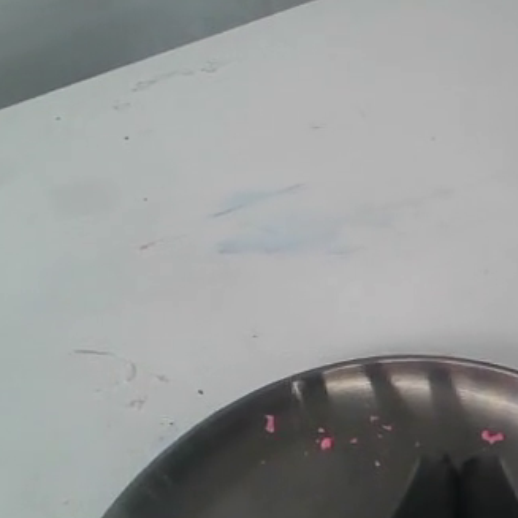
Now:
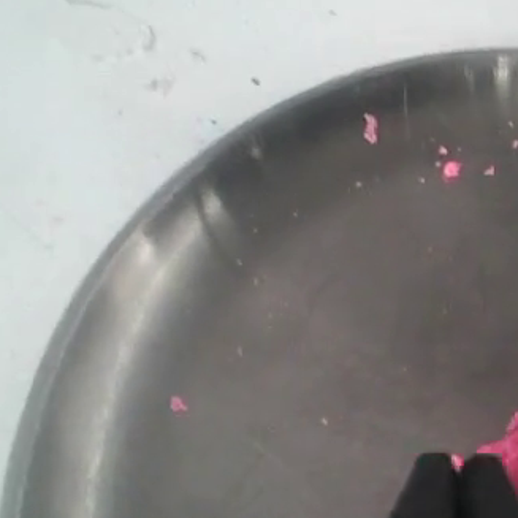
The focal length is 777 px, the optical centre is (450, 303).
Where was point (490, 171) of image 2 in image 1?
[354, 440]
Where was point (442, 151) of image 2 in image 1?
[320, 431]
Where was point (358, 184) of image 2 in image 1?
[263, 462]
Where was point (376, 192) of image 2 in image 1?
[275, 465]
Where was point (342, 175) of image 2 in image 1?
[252, 456]
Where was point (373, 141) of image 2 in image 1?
[272, 431]
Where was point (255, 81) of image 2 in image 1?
[200, 392]
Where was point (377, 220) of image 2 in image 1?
[275, 485]
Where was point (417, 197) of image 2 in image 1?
[303, 465]
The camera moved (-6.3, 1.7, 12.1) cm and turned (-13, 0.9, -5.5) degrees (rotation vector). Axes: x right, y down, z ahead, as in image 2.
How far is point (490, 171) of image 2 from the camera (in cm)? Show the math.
Match in image 1: (354, 440)
Lens distortion: small
Without the rotation = (354, 440) rotated by (13, -0.9, 5.5) degrees = (339, 252)
Parallax in x = 339 - 490 = -151 px
Pixels from centre = 339 - 450 = -111 px
Depth = (focal length * move right - pixels from centre * move ahead) / parallax = (777 * (-6.3) - (-111) * 12.1) / (-151) = (-4895.1 - (-1343.1)) / (-151) = -3552 / (-151) = 23.5 cm
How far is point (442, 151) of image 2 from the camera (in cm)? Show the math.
Match in image 1: (320, 431)
Lens distortion: small
Without the rotation = (320, 431) rotated by (13, -0.9, 5.5) degrees = (306, 240)
Parallax in x = 306 - 442 = -136 px
Pixels from centre = 306 - 450 = -144 px
Depth = (focal length * move right - pixels from centre * move ahead) / parallax = (777 * (-6.3) - (-144) * 12.1) / (-136) = (-4895.1 - (-1742.4)) / (-136) = -3152.7 / (-136) = 23.2 cm
